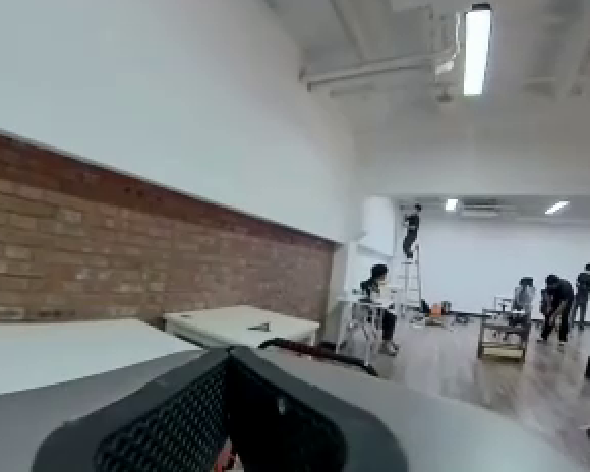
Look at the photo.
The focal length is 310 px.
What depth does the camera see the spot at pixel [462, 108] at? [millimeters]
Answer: 3407 mm
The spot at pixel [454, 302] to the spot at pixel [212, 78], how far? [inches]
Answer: 213.8 in
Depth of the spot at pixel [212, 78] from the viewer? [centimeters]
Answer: 150.6 cm
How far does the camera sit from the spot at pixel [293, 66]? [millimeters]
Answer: 2391 mm
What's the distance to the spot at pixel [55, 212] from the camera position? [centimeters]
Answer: 95.3 cm
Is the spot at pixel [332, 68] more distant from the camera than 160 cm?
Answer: yes
